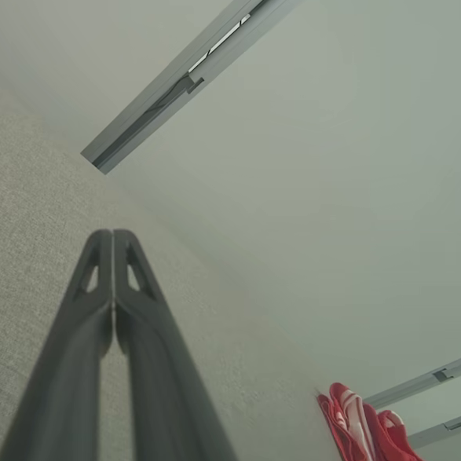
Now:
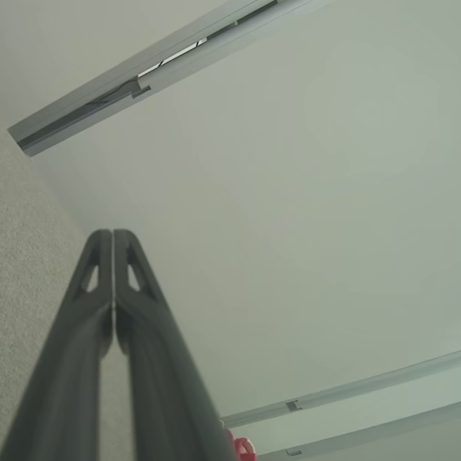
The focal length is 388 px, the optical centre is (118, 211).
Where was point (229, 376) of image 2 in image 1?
[359, 354]
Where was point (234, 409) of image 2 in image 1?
[373, 388]
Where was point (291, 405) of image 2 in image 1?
[439, 375]
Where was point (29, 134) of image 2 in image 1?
[100, 153]
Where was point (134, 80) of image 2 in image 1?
[186, 76]
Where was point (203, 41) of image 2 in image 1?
[246, 18]
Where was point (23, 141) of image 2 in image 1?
[96, 161]
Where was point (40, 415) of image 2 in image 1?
on the gripper
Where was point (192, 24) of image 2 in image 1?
[230, 6]
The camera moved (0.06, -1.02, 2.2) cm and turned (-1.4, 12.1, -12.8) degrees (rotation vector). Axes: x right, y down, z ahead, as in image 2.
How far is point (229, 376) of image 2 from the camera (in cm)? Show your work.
Match in image 1: (359, 354)
Lens distortion: small
Without the rotation = (359, 354) rotated by (1.4, -12.1, 12.8) degrees = (225, 367)
Disparity in y = 367 - 376 = -9 px, too small to triangulate
Depth by eye ≈ 105.6 cm
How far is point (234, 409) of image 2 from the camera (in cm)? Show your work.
Match in image 1: (373, 388)
Lens distortion: too large to triangulate
Depth by eye ≈ 114.3 cm
